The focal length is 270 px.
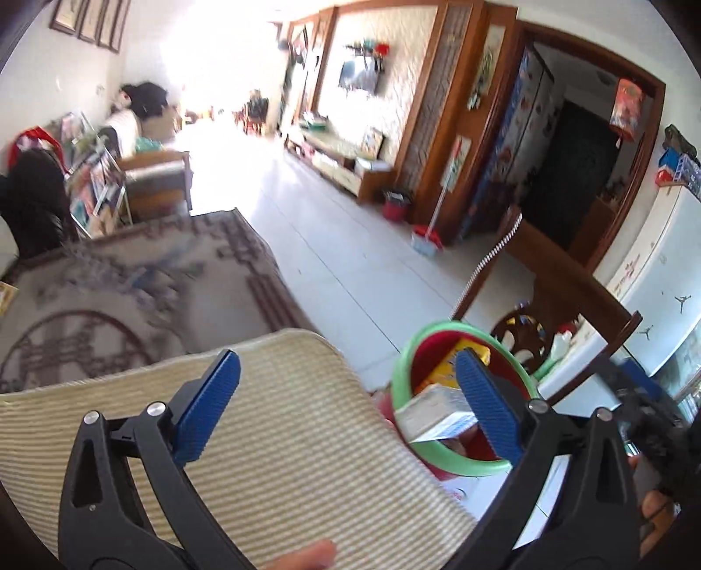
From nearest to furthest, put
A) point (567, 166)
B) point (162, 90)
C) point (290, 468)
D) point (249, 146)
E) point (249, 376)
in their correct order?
point (290, 468) < point (249, 376) < point (162, 90) < point (567, 166) < point (249, 146)

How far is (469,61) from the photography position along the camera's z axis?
4.815 feet

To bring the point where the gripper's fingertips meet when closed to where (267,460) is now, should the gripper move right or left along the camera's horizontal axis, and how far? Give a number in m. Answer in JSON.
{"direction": "left", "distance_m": 0.090}

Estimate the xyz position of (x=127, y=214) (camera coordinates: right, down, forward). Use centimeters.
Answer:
(-148.4, -40.8, 132.4)

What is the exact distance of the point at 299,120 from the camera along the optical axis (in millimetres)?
3469

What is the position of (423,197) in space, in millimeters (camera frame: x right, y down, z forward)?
(672, -698, 2272)

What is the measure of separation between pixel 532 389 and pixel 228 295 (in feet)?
1.71

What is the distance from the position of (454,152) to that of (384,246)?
969mm

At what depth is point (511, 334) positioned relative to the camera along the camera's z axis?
22.04 inches

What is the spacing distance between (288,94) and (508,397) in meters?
5.03

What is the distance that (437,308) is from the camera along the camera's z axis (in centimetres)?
165.7

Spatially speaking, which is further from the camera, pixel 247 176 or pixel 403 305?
pixel 247 176

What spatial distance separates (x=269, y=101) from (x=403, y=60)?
2.89m

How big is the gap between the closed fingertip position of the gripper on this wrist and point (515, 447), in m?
0.09

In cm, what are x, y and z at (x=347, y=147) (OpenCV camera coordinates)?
(-0.9, -144.6, 282.8)

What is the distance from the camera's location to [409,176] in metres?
2.39

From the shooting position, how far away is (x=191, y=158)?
1.55 metres

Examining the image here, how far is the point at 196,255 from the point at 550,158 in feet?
13.33

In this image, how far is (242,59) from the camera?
334.4cm

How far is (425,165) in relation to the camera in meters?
2.16

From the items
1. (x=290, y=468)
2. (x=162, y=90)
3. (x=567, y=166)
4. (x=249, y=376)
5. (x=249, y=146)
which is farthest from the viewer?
(x=249, y=146)

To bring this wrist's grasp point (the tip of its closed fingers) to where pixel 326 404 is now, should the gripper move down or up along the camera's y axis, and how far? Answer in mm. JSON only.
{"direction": "down", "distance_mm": 126}

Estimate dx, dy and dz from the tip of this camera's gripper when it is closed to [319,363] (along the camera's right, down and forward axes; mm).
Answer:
(-40, 85, 225)

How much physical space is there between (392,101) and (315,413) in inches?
112.63

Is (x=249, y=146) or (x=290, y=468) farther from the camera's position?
(x=249, y=146)

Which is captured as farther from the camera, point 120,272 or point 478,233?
point 478,233

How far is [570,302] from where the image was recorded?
0.44 meters
